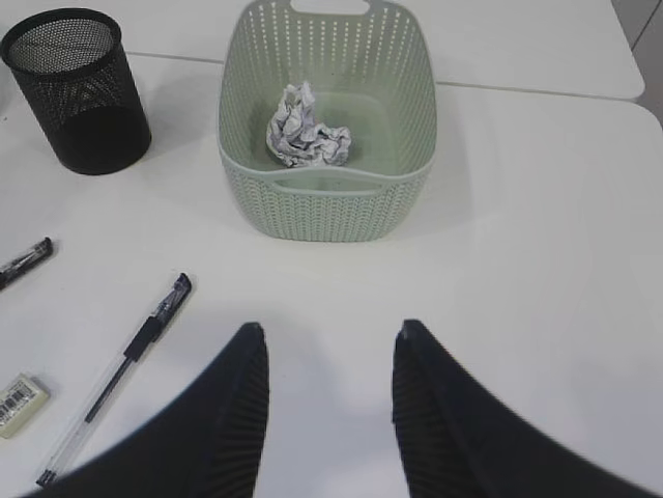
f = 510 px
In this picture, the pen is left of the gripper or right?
I'd say left.

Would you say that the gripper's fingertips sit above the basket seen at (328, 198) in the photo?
No.

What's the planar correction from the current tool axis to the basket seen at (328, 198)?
The gripper should go 0.004 meters to the right and 0.046 meters down.

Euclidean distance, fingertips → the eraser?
Close to 0.279 meters.

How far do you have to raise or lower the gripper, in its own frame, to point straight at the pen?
That's 0.149 meters down, gripper frame.

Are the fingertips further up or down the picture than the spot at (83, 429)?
The fingertips are further up in the picture.

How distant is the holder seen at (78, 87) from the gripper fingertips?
Roughly 0.329 meters.

